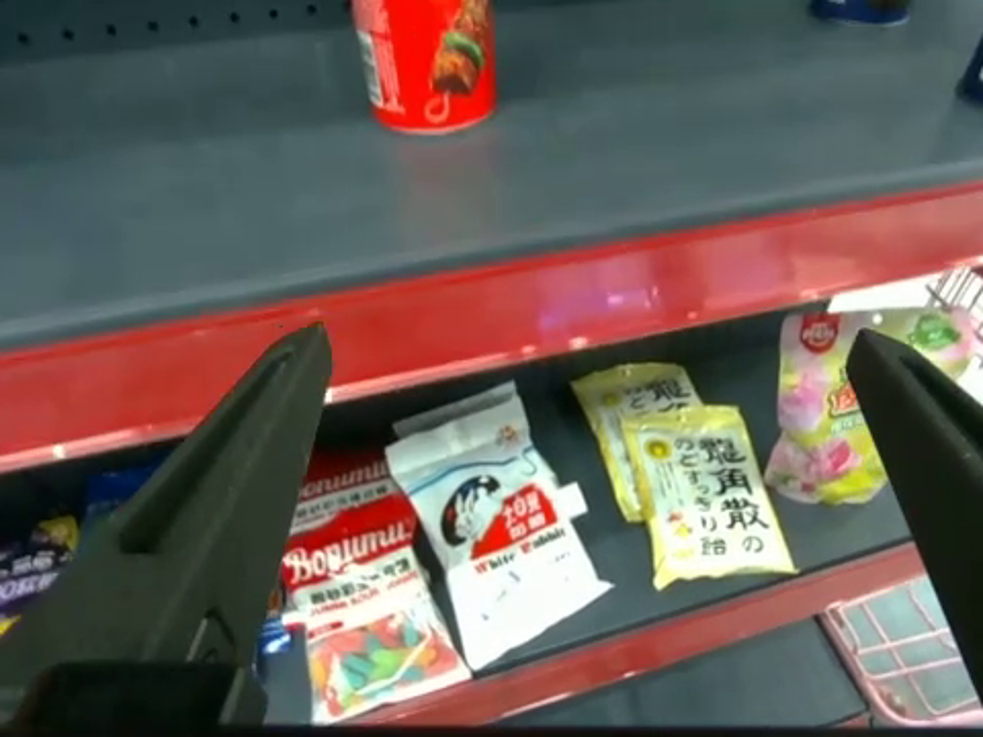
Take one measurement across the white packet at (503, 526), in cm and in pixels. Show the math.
Physical span: about 21.1 cm
Edge pixels: (461, 420), (544, 629)
Span in pixels = sqrt((544 - 461)^2 + (629 - 420)^2) = 225 px
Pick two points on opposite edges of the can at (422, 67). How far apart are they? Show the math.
Physical span: about 6.4 cm
Edge pixels: (363, 67), (492, 67)
Span in pixels = 492 - 363 = 129 px
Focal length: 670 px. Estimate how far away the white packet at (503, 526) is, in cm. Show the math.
Depth = focal length * physical span / span in pixels = 670 * 21.1 / 225 = 62.8 cm
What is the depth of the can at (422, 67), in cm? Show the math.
Depth = focal length * physical span / span in pixels = 670 * 6.4 / 129 = 33.2 cm
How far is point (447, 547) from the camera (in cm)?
59.8
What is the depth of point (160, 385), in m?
0.240
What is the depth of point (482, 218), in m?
0.277
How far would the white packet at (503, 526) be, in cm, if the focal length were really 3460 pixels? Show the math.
Depth = focal length * physical span / span in pixels = 3460 * 21.1 / 225 = 324.5 cm
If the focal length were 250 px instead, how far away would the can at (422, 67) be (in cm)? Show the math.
Depth = focal length * physical span / span in pixels = 250 * 6.4 / 129 = 12.4 cm
